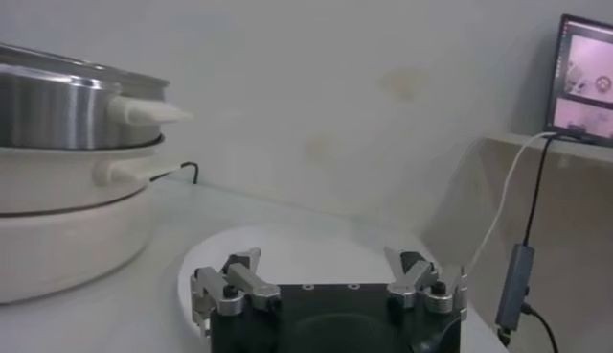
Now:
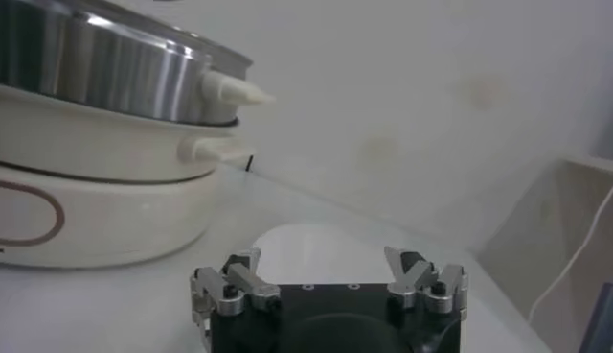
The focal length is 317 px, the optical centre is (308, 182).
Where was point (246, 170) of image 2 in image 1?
[193, 181]
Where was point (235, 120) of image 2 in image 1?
[159, 138]
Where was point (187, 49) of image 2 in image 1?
[93, 81]
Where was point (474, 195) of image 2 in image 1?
[410, 179]
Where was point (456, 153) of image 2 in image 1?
[389, 143]
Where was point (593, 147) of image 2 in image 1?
[505, 125]
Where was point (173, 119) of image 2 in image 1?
[90, 147]
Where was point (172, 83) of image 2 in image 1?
[81, 114]
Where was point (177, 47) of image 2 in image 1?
[82, 80]
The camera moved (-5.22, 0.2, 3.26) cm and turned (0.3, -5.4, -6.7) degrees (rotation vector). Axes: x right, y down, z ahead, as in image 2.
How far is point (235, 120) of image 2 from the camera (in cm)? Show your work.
Same point in image 1: (159, 138)
Lens distortion: small
Corrected for the turn = (159, 138) rotated by (-0.3, 5.4, 6.7) degrees = (200, 127)
Shift in x = 200 - 235 = -35 px
Pixels from centre = 200 - 308 = -108 px
Depth = (focal length × move right - pixels from centre × move ahead) / shift = (317 × (-5.22) - (-108) × 3.26) / (-35) = (-1654.74 - (-352.08)) / (-35) = -1302.66 / (-35) = 37.2 cm
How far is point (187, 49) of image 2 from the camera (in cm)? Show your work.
Same point in image 1: (93, 81)
Lens distortion: small
Corrected for the turn = (93, 81) rotated by (-0.3, 5.4, 6.7) degrees = (146, 67)
Shift in x = 146 - 187 = -41 px
Pixels from centre = 146 - 308 = -162 px
Depth = (focal length × move right - pixels from centre × move ahead) / shift = (317 × (-5.22) - (-162) × 3.26) / (-41) = (-1654.74 - (-528.12)) / (-41) = -1126.62 / (-41) = 27.5 cm
